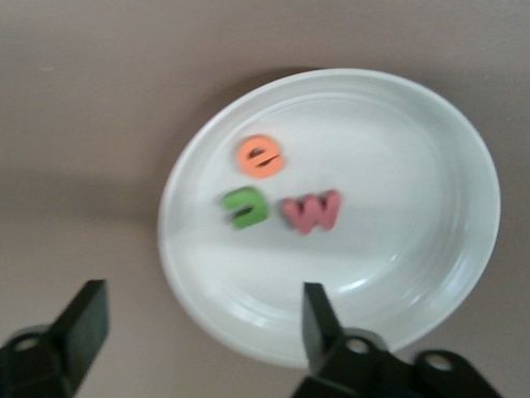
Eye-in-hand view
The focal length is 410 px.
how far forward along the tool axis is the beige plate at 423,307 relative to the finger tips

9.7 centimetres

How far is the beige plate at 423,307 displaced sideways from the gripper fingers?

13.6 centimetres to the right

Along the gripper frame's vertical axis, how far is the beige plate at 423,307 from where the gripper points?

5.6 centimetres down

